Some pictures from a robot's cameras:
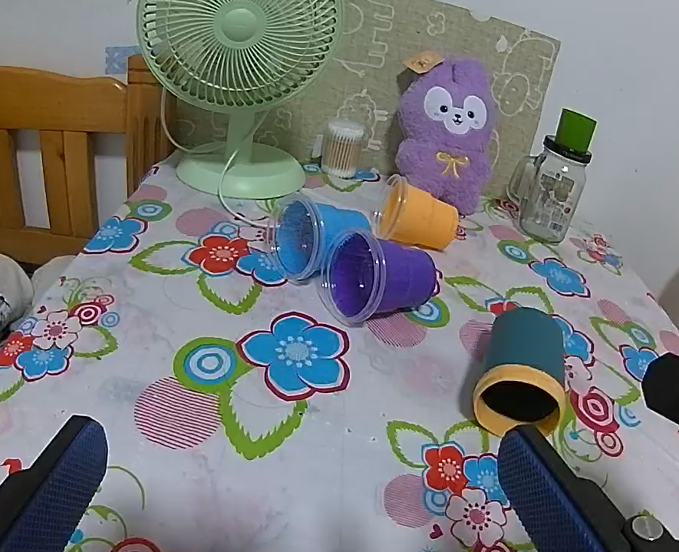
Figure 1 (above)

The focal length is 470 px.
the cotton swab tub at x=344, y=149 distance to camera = 665 millimeters
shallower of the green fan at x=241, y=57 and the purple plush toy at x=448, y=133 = The green fan
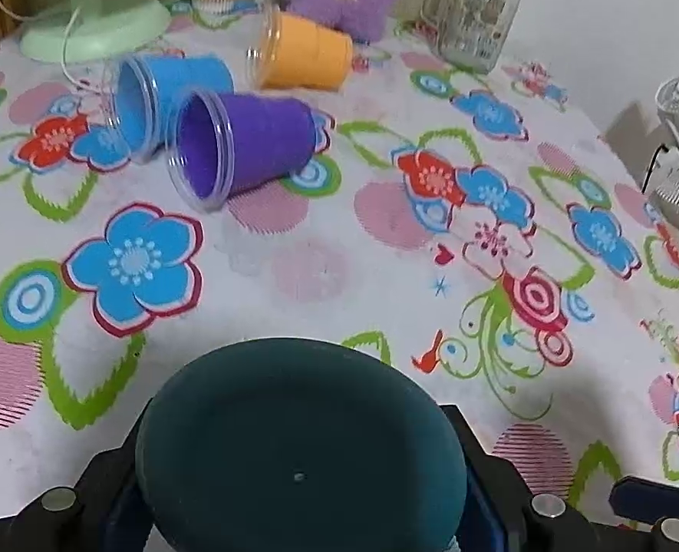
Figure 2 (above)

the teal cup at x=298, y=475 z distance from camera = 78 millimeters
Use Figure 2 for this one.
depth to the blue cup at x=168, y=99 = 276 millimeters
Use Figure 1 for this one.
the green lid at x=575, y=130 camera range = 559 millimeters
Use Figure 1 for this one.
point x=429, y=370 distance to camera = 365 millimeters
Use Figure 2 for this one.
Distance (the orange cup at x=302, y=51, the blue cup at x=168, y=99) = 138 millimeters
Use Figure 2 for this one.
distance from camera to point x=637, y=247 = 378 millimeters
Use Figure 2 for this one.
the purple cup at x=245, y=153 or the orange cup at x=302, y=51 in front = The purple cup
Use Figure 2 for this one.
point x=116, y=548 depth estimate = 68 millimeters
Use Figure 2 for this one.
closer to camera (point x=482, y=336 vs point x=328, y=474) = Point x=328, y=474
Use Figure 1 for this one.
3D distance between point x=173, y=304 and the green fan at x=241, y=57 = 259 millimeters
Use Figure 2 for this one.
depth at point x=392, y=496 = 77 millimeters
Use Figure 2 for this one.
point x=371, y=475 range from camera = 79 millimeters
